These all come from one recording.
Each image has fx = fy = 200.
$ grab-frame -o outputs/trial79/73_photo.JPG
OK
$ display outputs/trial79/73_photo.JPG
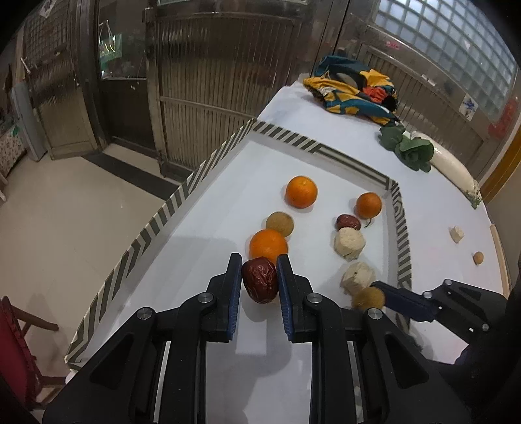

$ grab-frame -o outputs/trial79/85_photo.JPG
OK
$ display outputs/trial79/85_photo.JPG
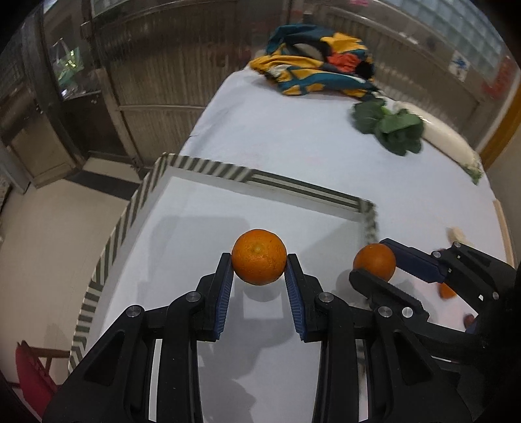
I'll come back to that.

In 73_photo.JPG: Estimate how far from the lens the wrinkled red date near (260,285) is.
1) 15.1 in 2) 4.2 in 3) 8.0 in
2
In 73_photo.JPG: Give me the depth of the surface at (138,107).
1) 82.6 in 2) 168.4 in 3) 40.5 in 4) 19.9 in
3
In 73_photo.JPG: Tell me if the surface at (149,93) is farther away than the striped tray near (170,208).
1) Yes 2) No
1
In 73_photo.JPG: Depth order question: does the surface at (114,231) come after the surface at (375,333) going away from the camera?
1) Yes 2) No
1
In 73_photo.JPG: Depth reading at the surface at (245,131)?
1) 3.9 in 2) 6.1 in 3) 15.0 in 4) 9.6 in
4
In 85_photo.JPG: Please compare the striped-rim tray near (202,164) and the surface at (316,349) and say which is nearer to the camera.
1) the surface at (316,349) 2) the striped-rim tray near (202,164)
1
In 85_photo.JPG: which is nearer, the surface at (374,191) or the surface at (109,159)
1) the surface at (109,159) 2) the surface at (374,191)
2
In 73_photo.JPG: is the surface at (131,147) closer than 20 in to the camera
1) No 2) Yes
1
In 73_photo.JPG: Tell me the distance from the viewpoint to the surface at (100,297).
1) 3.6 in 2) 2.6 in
1
